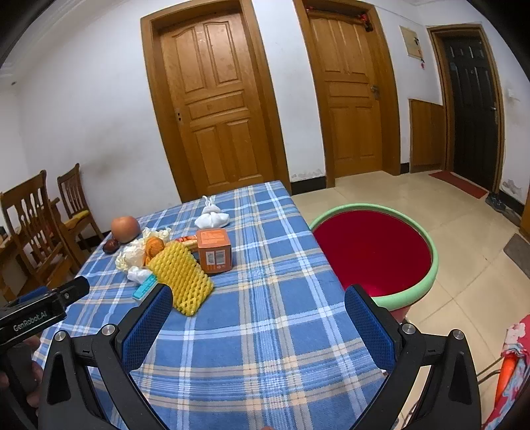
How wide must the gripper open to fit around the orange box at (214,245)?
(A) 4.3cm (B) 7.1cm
(A)
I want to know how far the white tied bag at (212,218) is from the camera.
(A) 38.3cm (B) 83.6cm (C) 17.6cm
(A)
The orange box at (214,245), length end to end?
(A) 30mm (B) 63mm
(B)
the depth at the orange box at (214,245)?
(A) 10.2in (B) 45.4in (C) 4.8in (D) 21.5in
(A)
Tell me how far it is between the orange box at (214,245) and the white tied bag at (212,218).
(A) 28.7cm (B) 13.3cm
(B)
